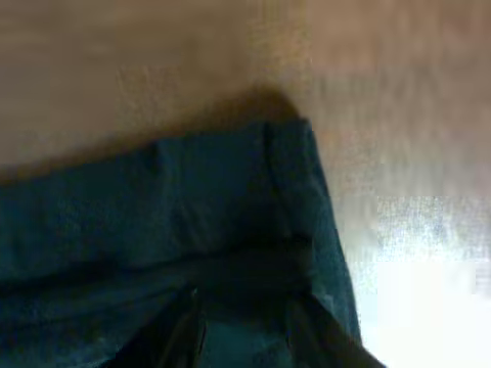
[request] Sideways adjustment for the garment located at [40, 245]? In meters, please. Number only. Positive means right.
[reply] -0.062
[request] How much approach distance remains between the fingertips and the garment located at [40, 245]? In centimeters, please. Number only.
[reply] 1.2
